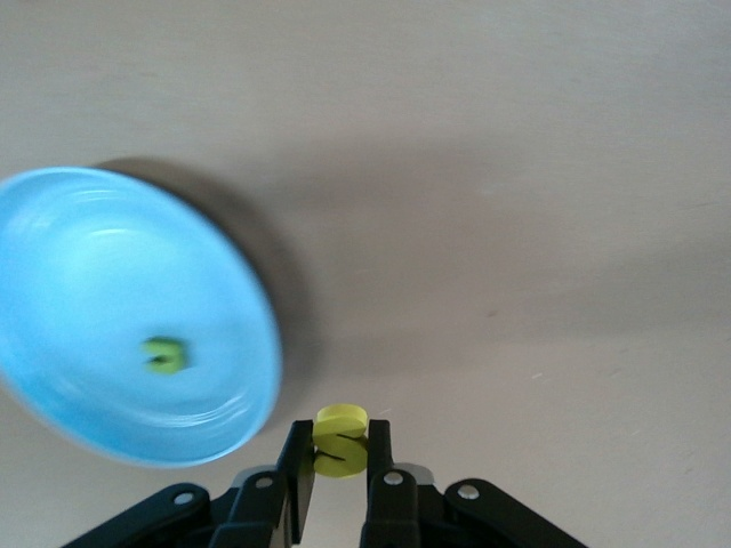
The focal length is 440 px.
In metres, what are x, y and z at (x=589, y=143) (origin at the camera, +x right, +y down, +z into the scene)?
(0.100, -0.061, 0.199)

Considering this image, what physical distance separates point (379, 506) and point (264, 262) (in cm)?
17.1

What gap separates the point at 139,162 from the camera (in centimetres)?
23.8

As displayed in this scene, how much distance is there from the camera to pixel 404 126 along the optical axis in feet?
0.69

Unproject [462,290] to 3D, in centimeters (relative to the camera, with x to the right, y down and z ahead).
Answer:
(5.0, 0.6, 23.8)

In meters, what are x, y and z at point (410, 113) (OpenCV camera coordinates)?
(0.019, -0.077, 0.206)

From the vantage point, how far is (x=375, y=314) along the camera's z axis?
0.25m

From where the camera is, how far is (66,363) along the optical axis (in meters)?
0.30

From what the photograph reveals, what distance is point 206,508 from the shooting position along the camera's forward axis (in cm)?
10.9

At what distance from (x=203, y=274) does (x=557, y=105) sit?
201 mm

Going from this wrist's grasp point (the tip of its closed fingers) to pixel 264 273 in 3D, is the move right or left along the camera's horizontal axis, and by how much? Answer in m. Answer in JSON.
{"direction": "left", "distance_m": 0.049}

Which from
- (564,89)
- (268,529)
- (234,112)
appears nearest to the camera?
(268,529)

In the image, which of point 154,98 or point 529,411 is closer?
point 154,98

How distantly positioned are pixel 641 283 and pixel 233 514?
0.21 metres

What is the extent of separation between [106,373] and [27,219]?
0.360 ft

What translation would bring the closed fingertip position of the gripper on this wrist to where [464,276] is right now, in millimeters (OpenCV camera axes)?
(61, -63, 70)

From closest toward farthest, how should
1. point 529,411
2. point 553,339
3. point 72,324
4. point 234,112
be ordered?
point 234,112, point 553,339, point 529,411, point 72,324

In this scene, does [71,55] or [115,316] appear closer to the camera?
[71,55]

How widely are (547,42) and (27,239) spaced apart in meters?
0.30

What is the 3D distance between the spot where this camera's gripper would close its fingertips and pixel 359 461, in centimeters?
1.7

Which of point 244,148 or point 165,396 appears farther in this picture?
point 165,396

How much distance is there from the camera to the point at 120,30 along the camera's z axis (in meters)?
0.21

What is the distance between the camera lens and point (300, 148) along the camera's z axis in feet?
0.72

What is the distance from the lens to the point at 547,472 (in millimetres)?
277

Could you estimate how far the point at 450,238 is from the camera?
0.745 ft

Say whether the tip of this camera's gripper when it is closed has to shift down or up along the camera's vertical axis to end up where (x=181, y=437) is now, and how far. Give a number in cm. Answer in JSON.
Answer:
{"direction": "down", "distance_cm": 4.6}

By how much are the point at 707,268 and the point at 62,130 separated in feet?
1.12
